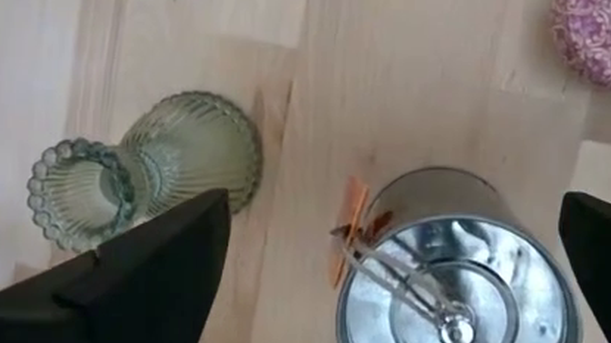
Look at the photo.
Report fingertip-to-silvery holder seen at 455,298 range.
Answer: 5.7 centimeters
